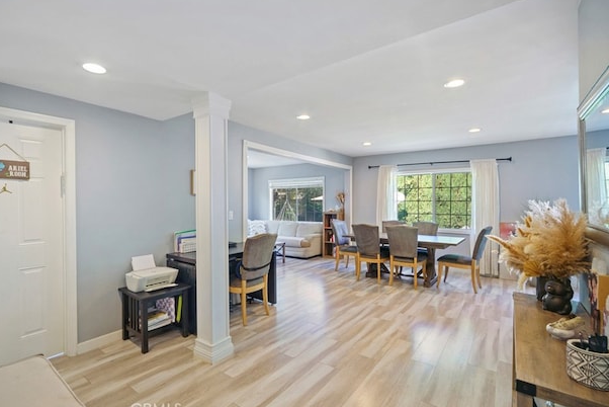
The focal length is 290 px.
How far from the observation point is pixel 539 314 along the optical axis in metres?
1.46

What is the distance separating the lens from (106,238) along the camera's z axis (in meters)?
2.77

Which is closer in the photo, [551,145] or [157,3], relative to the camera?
[157,3]

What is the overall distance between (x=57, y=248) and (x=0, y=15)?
1.86m

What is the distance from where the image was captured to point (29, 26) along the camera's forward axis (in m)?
1.49

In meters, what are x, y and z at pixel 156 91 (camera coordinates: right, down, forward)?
(-1.20, -0.91, 2.37)

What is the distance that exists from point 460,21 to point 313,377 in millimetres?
2581

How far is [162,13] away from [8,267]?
236cm

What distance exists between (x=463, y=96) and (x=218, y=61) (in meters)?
2.44

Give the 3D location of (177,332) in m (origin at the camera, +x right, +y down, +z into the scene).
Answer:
(-1.30, 1.32, 3.01)

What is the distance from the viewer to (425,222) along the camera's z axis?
569 centimetres

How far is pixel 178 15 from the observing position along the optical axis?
1.40 m

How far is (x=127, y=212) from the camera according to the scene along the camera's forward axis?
2929 mm

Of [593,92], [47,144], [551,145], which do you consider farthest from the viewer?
[551,145]

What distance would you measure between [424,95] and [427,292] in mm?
2829

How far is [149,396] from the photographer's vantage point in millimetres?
1991

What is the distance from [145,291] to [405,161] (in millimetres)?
5469

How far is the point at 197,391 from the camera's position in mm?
2048

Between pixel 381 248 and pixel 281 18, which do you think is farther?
pixel 381 248

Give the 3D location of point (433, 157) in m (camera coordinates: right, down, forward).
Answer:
(2.66, -0.95, 6.09)

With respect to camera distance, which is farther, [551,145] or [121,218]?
[551,145]

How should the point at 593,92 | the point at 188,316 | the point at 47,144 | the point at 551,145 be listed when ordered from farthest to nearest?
the point at 551,145
the point at 188,316
the point at 47,144
the point at 593,92

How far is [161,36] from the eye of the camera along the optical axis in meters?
1.59
